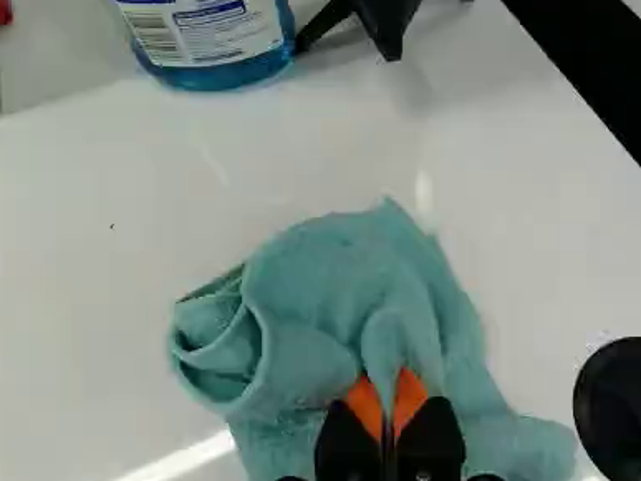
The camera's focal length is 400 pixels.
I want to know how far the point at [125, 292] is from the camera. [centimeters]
About 26.1 cm.
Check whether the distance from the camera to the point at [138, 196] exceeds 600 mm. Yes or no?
No.
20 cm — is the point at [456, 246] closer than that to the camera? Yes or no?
No.
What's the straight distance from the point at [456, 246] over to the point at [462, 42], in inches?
About 7.0 in.
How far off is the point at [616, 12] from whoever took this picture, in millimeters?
About 321 mm.
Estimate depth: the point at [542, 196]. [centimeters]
About 25.2 cm.
